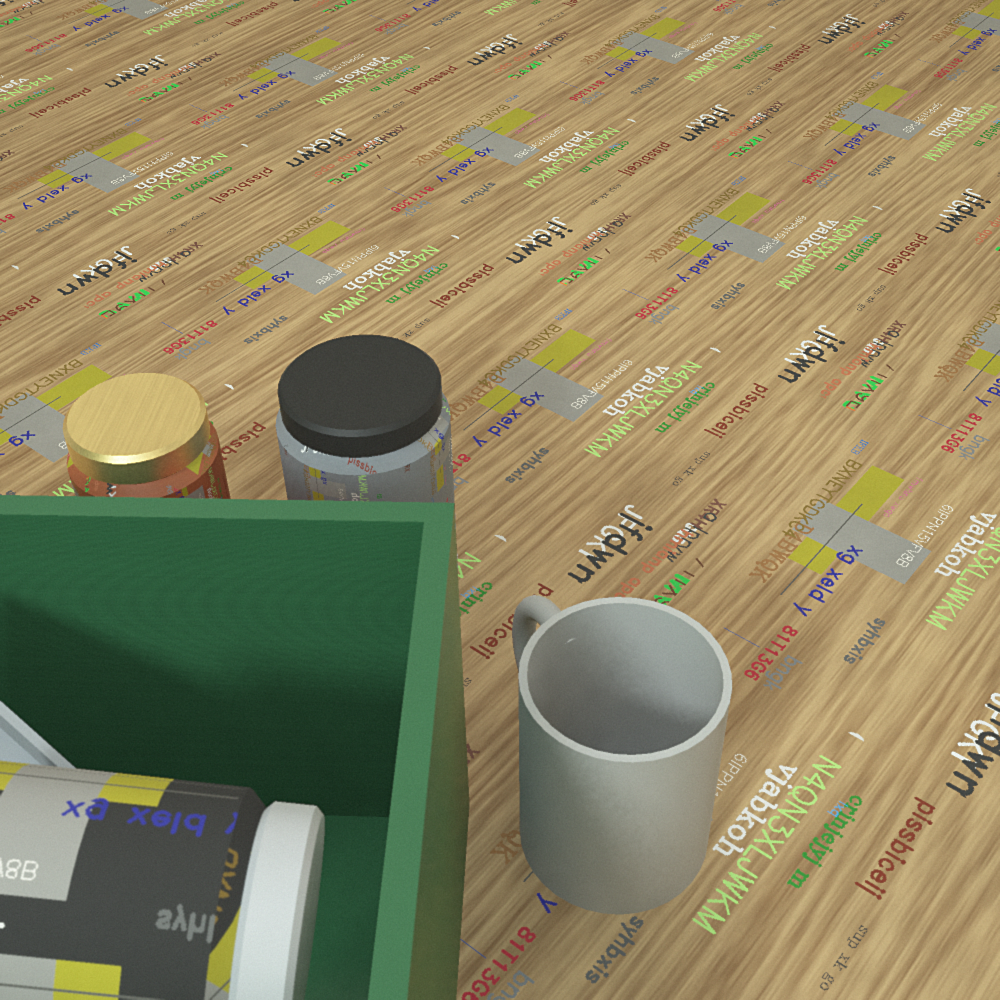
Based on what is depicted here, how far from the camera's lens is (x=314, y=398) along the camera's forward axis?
1.876 ft

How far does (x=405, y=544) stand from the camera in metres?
0.454

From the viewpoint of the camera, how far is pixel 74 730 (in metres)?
0.530

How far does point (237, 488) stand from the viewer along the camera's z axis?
0.712 metres

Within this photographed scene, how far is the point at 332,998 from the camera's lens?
0.504 m

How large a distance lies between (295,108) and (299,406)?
518mm

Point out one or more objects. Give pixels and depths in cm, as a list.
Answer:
- mug [624, 705]: 55.9 cm

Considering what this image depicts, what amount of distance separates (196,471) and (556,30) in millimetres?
684

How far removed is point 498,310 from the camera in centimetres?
82.5

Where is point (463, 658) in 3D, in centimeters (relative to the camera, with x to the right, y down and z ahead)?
(-1.7, 7.2, 62.6)

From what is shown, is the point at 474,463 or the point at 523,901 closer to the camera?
the point at 523,901

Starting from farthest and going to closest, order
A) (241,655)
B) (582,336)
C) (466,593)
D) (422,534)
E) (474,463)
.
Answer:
(582,336)
(474,463)
(466,593)
(241,655)
(422,534)

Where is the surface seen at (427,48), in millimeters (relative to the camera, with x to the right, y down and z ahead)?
(-57, -356, 1087)

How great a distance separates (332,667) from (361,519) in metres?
0.076

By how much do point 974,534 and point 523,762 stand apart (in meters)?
0.293

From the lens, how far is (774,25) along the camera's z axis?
1.109m

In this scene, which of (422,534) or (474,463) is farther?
(474,463)

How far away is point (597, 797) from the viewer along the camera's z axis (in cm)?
48.1
